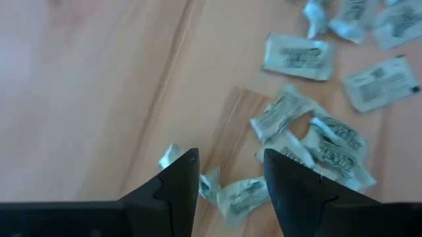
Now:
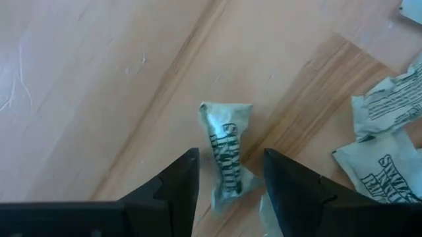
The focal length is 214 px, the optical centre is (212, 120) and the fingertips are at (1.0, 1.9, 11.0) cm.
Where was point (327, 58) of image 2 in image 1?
[235, 100]
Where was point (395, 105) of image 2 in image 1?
[276, 117]
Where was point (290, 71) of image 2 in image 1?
[215, 112]
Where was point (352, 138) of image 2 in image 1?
[261, 143]
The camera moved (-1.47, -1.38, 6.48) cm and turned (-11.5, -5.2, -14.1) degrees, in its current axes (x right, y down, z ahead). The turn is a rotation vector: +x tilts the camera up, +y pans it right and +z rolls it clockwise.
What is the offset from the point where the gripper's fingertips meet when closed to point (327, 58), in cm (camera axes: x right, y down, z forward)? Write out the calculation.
In image 1: (235, 100)
Lens distortion: small
Corrected for the turn = (235, 100) rotated by (11.5, 5.2, 14.1) degrees = (266, 64)
Parallax in x = 266 - 327 = -61 px
Pixels from centre = 266 - 212 = 54 px
Depth = (focal length * move right - pixels from centre * move ahead) / parallax = (214 * (-1.47) - 54 * 6.48) / (-61) = (-314.58 - 349.92) / (-61) = -664.5 / (-61) = 10.9 cm
Right of the camera = (x - centre x) * depth / focal length = (327 - 212) * 10.9 / 214 = 5.9 cm
Down from the camera = (y - centre y) * depth / focal length = (58 - 120) * 10.9 / 214 = -3.2 cm
Offset = (right, down, depth) - fingertips = (5.9, -3.2, 10.9) - (1.0, 1.9, 11.0) = (4.9, -5.1, -0.1) cm
Between the fingers? no
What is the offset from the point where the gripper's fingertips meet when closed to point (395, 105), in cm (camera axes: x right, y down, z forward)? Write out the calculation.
In image 1: (276, 117)
Lens distortion: small
Corrected for the turn = (276, 117) rotated by (11.5, 5.2, 14.1) degrees = (303, 92)
Parallax in x = 303 - 395 = -92 px
Pixels from centre = 303 - 212 = 91 px
Depth = (focal length * move right - pixels from centre * move ahead) / parallax = (214 * (-1.47) - 91 * 6.48) / (-92) = (-314.58 - 589.68) / (-92) = -904.26 / (-92) = 9.8 cm
Right of the camera = (x - centre x) * depth / focal length = (395 - 212) * 9.8 / 214 = 8.4 cm
Down from the camera = (y - centre y) * depth / focal length = (105 - 120) * 9.8 / 214 = -0.7 cm
Offset = (right, down, depth) - fingertips = (8.4, -0.7, 9.8) - (1.0, 1.9, 11.0) = (7.4, -2.6, -1.2) cm
Between the fingers? no
